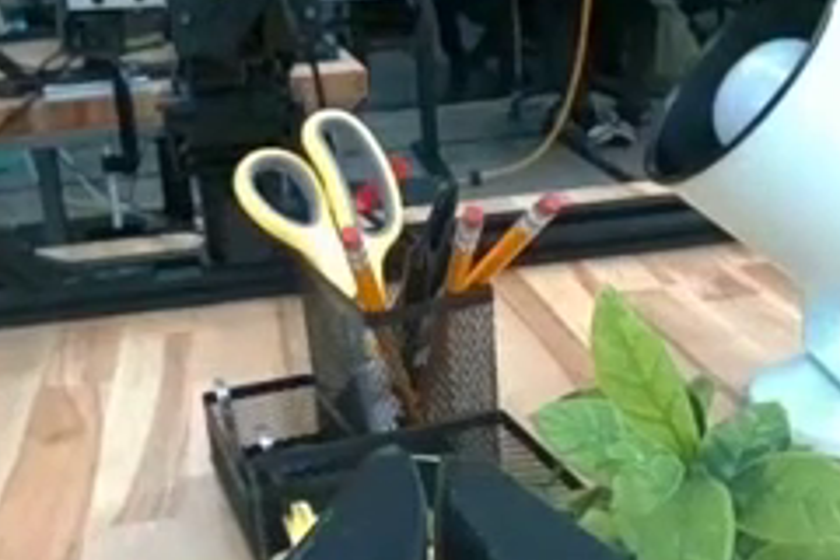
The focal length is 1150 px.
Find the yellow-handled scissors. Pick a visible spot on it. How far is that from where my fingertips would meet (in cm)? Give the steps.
Where the fingertips would meet: at (449, 508), depth ~ 10.9 cm
Yellow-handled scissors: at (337, 134), depth ~ 52.7 cm
Forward = object depth - fingertip depth = 52.7 - 10.9 = 41.8 cm
Right of the fingertips ~ -1.1 cm
Down from the fingertips ~ -10.1 cm
Distance = sqrt(forward**2 + right**2 + down**2) = sqrt(41.8**2 + (-1.1)**2 + (-10.1)**2) = 43.0 cm
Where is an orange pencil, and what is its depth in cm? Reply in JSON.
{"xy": [463, 267], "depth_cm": 42.8}
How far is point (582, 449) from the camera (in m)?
0.17
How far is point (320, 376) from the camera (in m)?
0.52
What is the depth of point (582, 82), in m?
4.02
